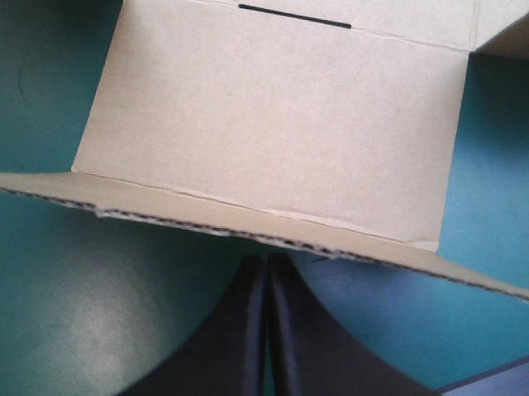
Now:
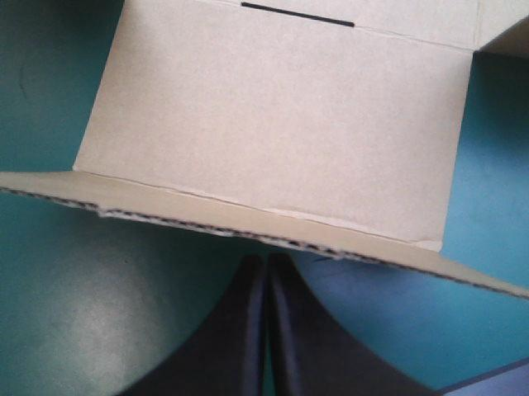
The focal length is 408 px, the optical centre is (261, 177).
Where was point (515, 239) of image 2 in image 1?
[511, 239]
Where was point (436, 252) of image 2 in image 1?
[433, 252]
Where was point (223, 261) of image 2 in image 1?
[221, 262]
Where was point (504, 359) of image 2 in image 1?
[501, 358]
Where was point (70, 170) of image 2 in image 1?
[69, 171]
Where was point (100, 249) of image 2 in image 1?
[98, 250]
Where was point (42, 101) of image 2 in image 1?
[41, 102]
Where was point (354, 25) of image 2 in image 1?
[350, 27]
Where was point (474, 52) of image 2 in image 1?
[470, 53]
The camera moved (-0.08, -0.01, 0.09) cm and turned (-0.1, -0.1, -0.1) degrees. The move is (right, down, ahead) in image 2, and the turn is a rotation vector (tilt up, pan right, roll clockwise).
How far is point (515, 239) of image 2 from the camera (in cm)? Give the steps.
Same point in image 1: (511, 239)
Lens distortion: small
Corrected for the turn = (511, 239) rotated by (0.1, 0.1, 0.1) degrees = (512, 239)
Parallax in x = 512 - 515 = -3 px, too small to triangulate
Depth ~ 19.1 cm
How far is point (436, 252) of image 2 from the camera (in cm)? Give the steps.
Same point in image 1: (433, 252)
Lens distortion: small
Corrected for the turn = (433, 252) rotated by (0.1, 0.1, 0.1) degrees = (434, 252)
Parallax in x = 434 - 436 = -2 px, too small to triangulate
Depth ~ 19.1 cm
